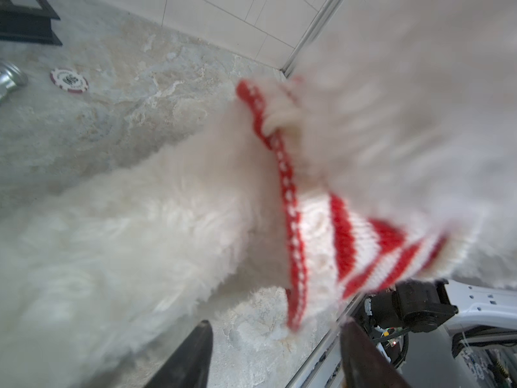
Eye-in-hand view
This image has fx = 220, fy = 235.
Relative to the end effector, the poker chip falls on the left.
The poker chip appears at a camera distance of 0.32 metres.
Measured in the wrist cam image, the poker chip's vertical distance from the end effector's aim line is 0.10 metres up.
